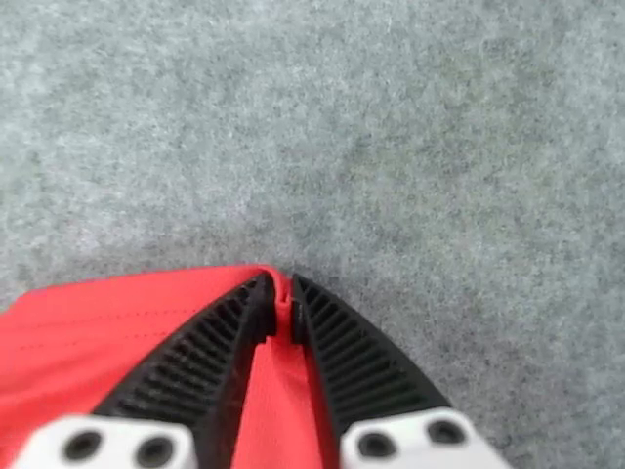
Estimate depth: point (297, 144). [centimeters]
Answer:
~13.5 centimetres
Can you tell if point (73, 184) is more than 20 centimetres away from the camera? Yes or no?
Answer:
No
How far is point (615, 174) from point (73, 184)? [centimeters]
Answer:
~16.6 centimetres
